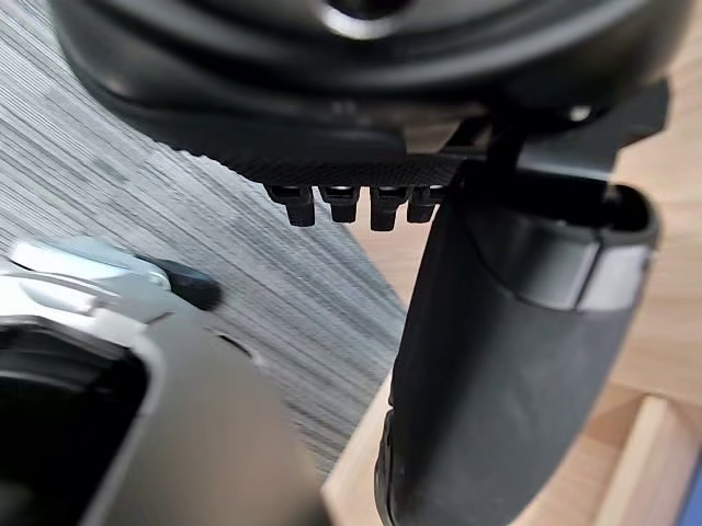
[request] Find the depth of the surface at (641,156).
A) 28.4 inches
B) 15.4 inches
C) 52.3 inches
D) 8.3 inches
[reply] D
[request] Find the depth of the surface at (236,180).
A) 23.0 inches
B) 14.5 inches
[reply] A
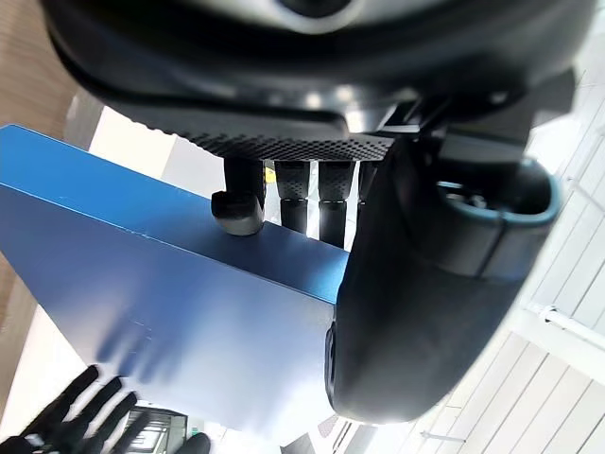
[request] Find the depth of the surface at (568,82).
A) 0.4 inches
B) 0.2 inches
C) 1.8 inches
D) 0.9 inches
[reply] C
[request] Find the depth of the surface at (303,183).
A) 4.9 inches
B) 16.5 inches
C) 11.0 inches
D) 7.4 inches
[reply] A
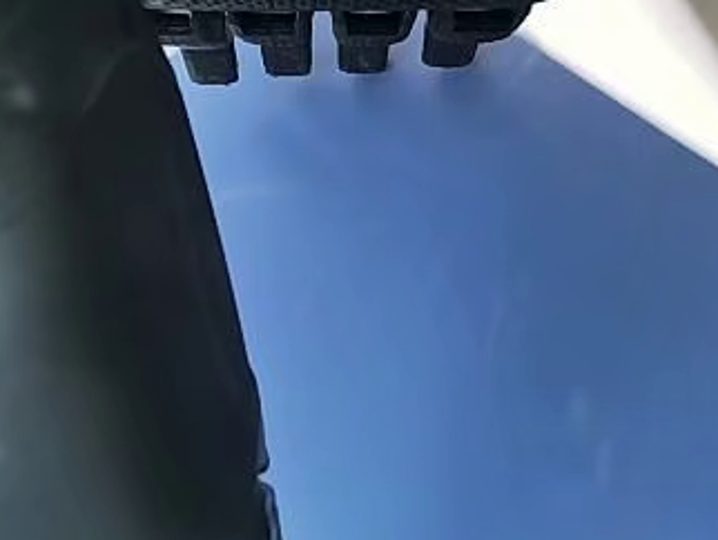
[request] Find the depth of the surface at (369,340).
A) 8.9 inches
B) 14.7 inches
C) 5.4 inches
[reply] C
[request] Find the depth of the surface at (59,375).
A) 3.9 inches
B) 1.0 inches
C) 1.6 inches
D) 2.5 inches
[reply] D
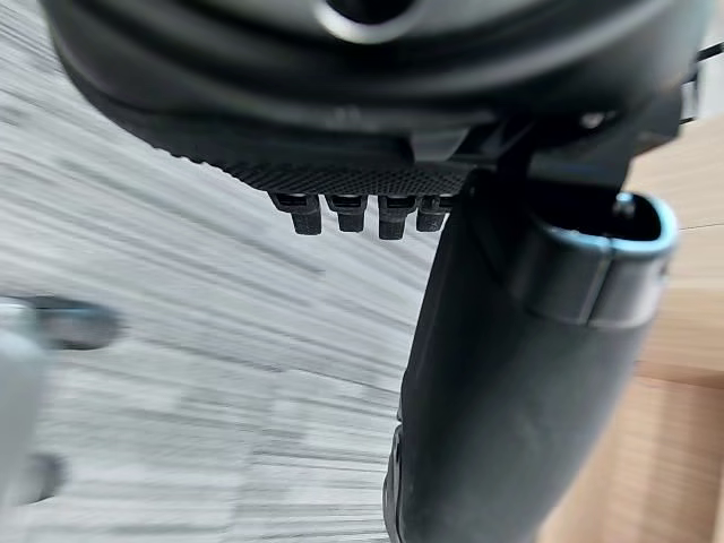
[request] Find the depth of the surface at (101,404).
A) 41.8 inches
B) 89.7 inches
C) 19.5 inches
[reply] C
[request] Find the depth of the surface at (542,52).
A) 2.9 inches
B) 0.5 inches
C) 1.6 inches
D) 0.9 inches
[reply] C
